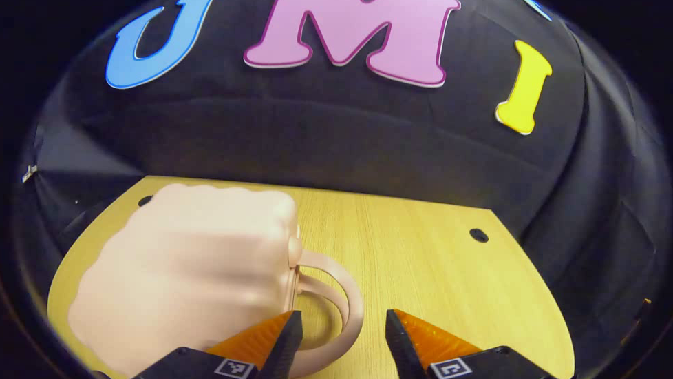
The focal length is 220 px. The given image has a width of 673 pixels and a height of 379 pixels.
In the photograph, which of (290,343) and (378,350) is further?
(378,350)

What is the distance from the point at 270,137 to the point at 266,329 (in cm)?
35.4

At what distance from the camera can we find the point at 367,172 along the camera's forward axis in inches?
17.05

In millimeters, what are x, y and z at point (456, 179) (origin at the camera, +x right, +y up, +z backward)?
(265, 32, -437)

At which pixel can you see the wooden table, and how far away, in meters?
(426,273), 0.338 meters

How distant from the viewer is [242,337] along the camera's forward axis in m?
0.08

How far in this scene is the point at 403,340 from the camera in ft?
0.27

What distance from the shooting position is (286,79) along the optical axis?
1.006ft

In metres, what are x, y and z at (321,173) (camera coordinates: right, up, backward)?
(-0.029, 0.037, -0.432)

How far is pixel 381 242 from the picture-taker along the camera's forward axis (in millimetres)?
387

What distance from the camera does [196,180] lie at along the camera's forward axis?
1.422 feet

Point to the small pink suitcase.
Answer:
(187,282)

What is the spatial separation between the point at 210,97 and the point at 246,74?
0.08 meters

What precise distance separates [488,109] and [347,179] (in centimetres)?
33.2

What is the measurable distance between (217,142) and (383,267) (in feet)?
1.32

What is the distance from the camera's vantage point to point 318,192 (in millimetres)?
469

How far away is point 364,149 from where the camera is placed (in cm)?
39.7

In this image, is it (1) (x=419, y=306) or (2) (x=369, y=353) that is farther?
(1) (x=419, y=306)

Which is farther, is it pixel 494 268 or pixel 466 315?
pixel 494 268
